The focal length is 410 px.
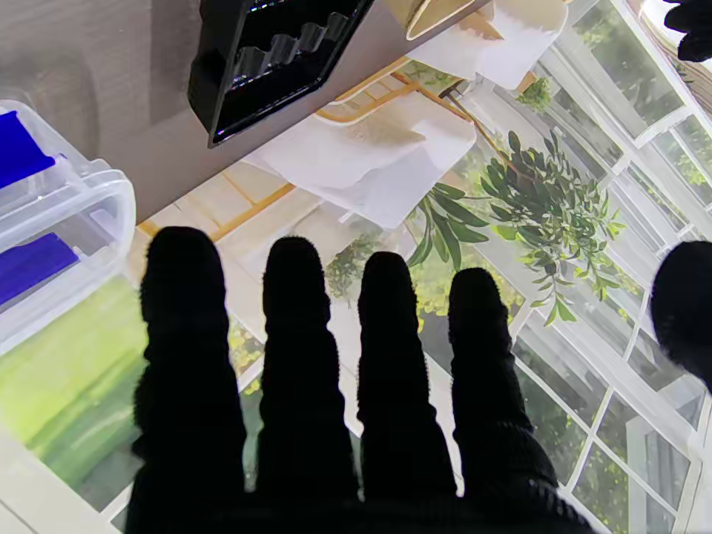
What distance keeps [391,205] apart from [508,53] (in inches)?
18.17

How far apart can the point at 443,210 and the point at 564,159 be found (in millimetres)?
314

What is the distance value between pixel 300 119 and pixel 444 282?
0.991ft

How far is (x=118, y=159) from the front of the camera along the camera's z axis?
0.33 metres

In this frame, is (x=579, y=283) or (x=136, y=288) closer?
(x=136, y=288)

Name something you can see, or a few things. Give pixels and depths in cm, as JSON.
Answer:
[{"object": "black ribbed tray", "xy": [269, 59], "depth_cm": 29.8}]

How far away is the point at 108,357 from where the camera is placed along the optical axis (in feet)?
1.43

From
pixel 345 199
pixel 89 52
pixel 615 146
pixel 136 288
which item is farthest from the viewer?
pixel 615 146

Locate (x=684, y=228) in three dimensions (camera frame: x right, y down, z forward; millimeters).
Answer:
(656, -78, 772)

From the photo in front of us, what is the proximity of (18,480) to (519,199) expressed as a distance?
2.307 ft

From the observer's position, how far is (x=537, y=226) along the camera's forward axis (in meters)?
0.63

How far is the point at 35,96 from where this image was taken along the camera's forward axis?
0.22 meters

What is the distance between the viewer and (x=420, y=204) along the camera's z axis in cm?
57.7

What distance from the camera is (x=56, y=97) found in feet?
0.75

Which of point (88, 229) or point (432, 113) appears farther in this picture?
point (432, 113)

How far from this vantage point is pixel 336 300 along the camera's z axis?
51.3 cm

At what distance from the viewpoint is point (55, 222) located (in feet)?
0.66

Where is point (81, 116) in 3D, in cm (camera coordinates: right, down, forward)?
(-16.9, -9.3, 25.6)
